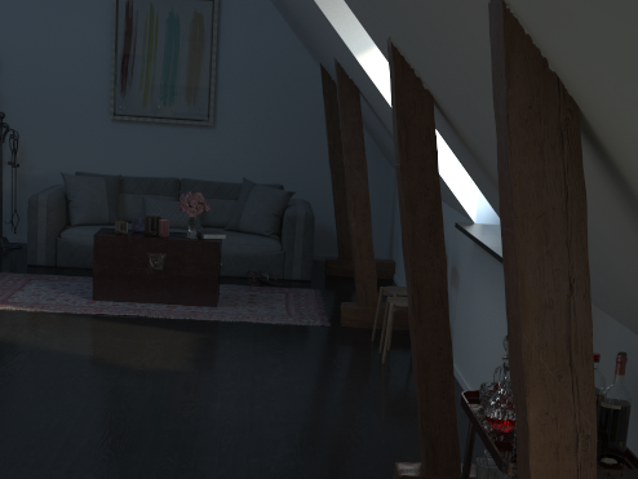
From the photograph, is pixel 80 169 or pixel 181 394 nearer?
pixel 181 394

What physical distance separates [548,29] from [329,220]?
9078 mm

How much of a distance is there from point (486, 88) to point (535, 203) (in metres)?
0.91

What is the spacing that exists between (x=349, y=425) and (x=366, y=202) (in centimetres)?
259

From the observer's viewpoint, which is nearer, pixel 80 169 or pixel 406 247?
pixel 406 247

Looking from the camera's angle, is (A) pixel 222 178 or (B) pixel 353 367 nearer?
(B) pixel 353 367

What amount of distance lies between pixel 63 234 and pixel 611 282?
23.4 ft

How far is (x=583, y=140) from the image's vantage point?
8.12 ft

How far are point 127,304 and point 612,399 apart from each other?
5.85 meters

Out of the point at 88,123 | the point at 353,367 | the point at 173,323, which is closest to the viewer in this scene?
the point at 353,367

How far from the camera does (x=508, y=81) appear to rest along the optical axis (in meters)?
2.29

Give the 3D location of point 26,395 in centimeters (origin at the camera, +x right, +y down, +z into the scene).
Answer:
(-151, 81, 592)

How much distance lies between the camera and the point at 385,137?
890 centimetres

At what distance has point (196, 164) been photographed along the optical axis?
11.1 metres

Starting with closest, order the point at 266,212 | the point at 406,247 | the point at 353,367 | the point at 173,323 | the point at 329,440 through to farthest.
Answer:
1. the point at 406,247
2. the point at 329,440
3. the point at 353,367
4. the point at 173,323
5. the point at 266,212

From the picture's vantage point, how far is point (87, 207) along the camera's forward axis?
10064mm

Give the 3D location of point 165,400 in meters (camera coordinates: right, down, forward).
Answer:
(-0.80, 0.85, 5.98)

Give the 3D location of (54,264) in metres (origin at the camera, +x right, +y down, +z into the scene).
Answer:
(-2.25, 0.22, 9.85)

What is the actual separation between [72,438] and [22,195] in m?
6.15

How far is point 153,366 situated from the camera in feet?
22.0

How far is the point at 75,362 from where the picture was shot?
21.9 ft

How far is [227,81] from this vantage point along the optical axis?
1098 centimetres

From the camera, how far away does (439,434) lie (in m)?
4.57
